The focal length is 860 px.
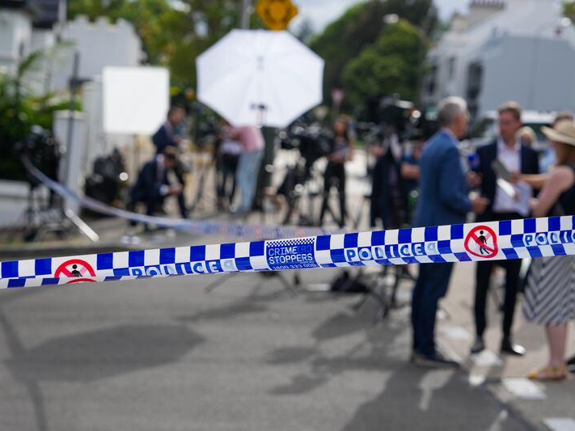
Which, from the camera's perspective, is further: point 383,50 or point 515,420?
point 383,50

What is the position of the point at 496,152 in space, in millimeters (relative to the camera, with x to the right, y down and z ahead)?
(1695, -510, 6918)

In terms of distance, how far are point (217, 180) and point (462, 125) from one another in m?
9.97

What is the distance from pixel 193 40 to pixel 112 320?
36116 millimetres

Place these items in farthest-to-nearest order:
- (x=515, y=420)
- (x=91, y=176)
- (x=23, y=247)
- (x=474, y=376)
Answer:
(x=91, y=176)
(x=23, y=247)
(x=474, y=376)
(x=515, y=420)

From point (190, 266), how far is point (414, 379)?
121 inches

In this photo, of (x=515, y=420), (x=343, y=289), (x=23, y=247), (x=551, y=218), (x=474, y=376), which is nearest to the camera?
(x=551, y=218)

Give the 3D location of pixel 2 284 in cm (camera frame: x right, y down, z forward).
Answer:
(-113, 27, 341)

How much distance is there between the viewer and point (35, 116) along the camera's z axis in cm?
1376

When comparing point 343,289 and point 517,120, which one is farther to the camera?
point 343,289

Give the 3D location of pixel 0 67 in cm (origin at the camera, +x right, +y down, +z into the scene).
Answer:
(-474, -244, 1416)

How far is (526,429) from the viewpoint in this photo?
5.07 meters

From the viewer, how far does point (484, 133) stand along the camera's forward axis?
2109 cm

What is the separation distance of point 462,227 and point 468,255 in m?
0.11

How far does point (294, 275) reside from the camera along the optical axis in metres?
9.38

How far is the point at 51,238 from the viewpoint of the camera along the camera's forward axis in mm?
11507

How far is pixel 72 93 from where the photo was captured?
11607 millimetres

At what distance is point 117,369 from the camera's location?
5.94 m

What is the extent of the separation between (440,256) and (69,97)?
514 inches

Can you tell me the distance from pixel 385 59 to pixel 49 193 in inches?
2301

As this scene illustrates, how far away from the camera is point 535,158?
7.02 metres

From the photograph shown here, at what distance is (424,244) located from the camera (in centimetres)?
332

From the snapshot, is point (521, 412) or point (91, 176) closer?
point (521, 412)
